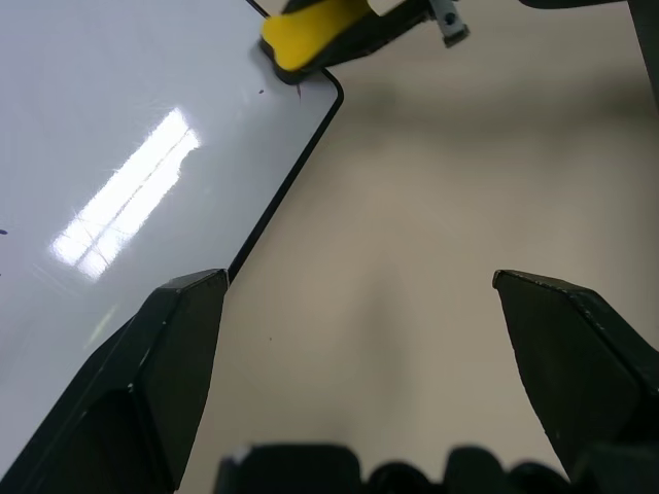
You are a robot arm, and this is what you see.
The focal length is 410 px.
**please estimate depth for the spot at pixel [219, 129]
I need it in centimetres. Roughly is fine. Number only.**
20

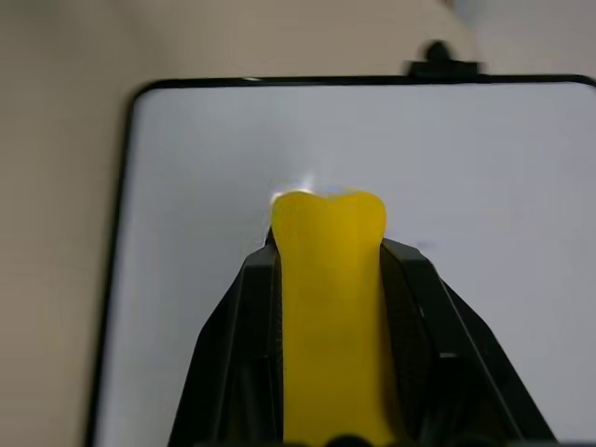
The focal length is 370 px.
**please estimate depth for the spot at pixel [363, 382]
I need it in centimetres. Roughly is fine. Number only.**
8

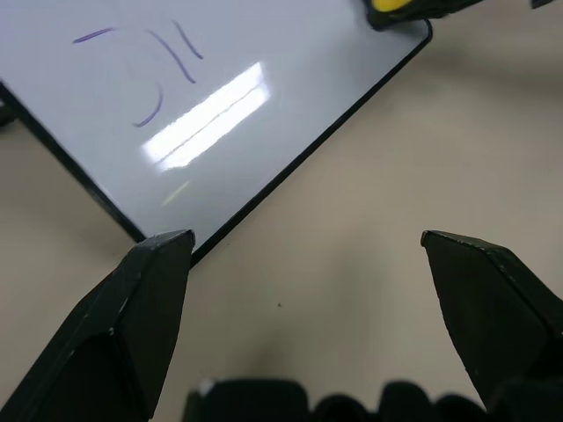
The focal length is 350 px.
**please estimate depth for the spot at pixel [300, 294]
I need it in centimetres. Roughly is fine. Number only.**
16

